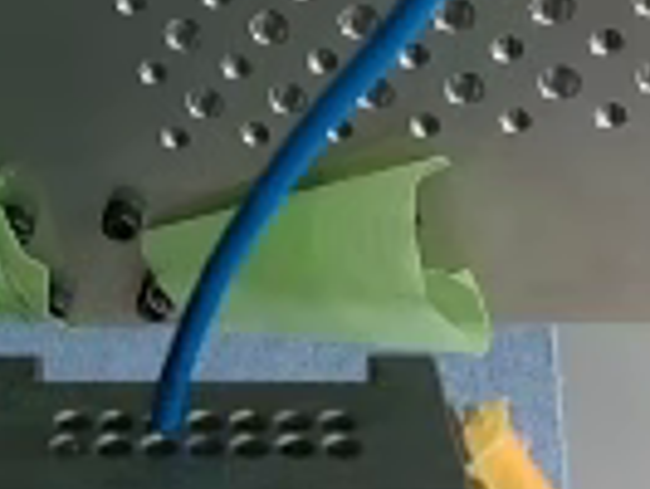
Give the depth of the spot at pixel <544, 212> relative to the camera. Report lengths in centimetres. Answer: 35.9
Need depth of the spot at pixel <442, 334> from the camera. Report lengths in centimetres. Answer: 38.3
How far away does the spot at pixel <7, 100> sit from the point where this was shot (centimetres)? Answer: 35.6
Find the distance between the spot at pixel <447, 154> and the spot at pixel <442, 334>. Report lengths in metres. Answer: 0.056
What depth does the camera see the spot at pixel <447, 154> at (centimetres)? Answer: 35.0
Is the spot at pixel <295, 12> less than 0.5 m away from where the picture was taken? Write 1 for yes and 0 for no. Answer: 1
